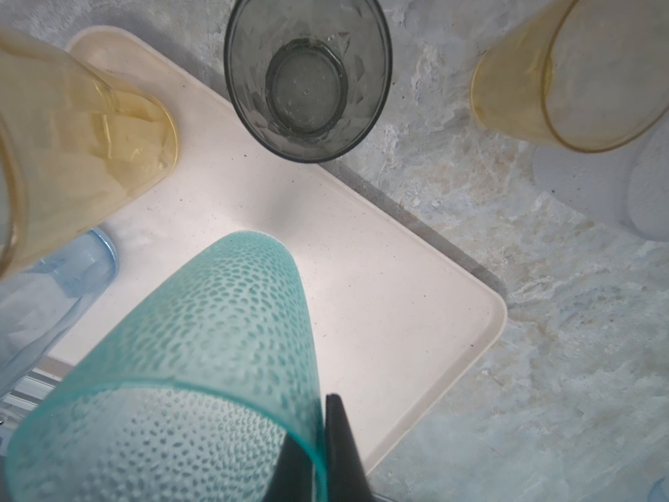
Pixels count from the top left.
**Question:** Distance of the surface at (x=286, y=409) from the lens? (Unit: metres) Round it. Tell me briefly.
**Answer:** The surface at (x=286, y=409) is at a depth of 0.07 metres.

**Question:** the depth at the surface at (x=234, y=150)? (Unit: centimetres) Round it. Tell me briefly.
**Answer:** Looking through the camera, the surface at (x=234, y=150) is about 20 centimetres away.

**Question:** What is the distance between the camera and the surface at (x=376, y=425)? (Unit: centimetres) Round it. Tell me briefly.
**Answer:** The surface at (x=376, y=425) has a depth from the camera of 31 centimetres.

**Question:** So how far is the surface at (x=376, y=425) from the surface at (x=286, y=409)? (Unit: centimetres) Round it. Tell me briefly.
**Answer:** The surface at (x=376, y=425) and the surface at (x=286, y=409) are 29 centimetres apart.

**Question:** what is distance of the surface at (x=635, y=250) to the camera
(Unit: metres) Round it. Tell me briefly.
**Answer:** The surface at (x=635, y=250) is at a depth of 0.27 metres.

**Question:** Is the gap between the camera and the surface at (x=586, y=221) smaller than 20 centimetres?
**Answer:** no

